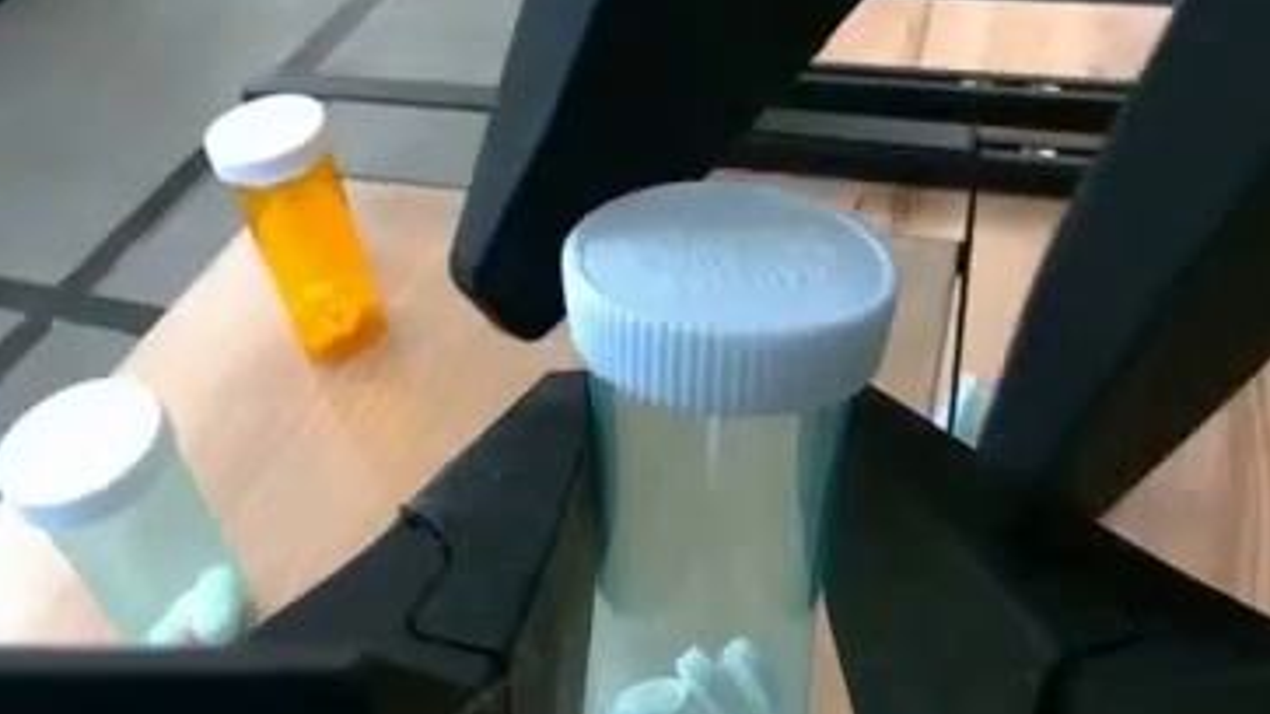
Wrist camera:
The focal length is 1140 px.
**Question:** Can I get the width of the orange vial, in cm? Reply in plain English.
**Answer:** 2.2 centimetres, roughly.

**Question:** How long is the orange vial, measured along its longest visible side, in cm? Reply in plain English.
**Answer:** I make the orange vial about 6.5 centimetres.

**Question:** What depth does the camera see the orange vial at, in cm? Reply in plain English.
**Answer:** 24.6 centimetres, roughly.

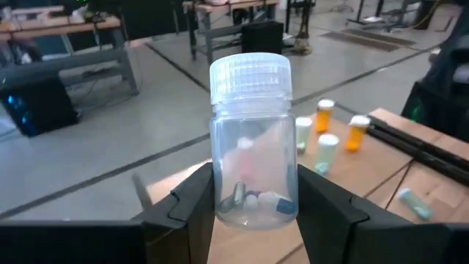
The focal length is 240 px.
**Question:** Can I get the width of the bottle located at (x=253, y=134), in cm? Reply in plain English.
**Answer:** 3.2 centimetres, roughly.

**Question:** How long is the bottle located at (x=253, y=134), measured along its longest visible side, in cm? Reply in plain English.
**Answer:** I make the bottle located at (x=253, y=134) about 6.4 centimetres.

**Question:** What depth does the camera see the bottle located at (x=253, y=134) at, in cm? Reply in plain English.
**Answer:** 8.6 centimetres, roughly.

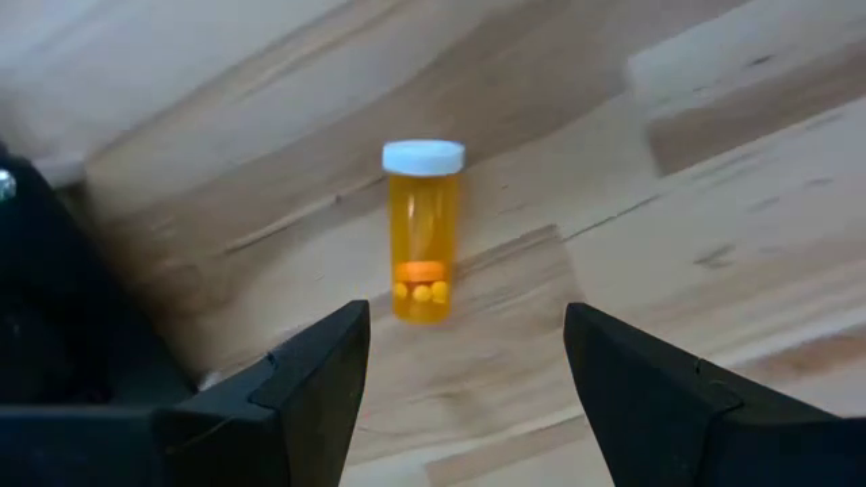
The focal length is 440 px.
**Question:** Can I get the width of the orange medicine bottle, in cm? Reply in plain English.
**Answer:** 2.3 centimetres, roughly.

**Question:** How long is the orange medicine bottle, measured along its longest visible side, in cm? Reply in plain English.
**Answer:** I make the orange medicine bottle about 6.6 centimetres.

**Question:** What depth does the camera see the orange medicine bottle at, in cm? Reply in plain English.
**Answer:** 14.0 centimetres, roughly.

